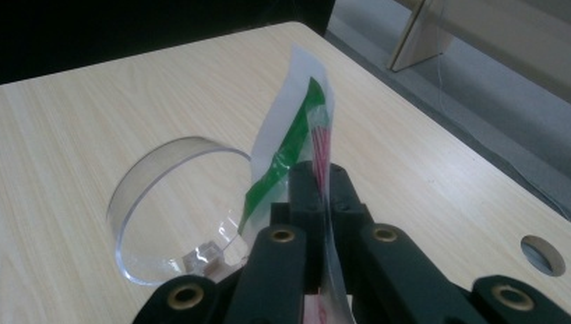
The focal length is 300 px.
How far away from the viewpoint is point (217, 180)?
0.34 meters

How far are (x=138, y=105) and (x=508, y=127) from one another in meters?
1.95

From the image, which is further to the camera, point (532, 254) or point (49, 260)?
point (532, 254)

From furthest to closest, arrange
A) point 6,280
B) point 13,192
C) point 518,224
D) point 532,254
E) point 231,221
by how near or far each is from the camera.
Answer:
point 518,224, point 532,254, point 13,192, point 6,280, point 231,221

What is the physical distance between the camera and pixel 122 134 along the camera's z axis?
13.98 inches

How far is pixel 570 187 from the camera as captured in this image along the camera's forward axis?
1468mm

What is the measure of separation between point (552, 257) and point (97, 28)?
0.82 metres

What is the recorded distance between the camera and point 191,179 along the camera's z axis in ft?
1.09

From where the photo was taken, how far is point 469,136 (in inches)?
62.60

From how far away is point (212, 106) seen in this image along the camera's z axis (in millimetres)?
410

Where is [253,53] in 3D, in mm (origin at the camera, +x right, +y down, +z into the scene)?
(-53, -180, 506)

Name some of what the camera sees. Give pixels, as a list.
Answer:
- clear cup [164, 207]

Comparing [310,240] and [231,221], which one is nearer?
[310,240]

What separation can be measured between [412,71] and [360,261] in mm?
2056

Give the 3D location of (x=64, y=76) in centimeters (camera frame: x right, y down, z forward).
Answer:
(-29.3, -11.4, 40.1)

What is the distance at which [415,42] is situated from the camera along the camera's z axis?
172.3cm

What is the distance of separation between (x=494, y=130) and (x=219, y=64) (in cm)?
172.1

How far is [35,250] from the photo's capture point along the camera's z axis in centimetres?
26.1
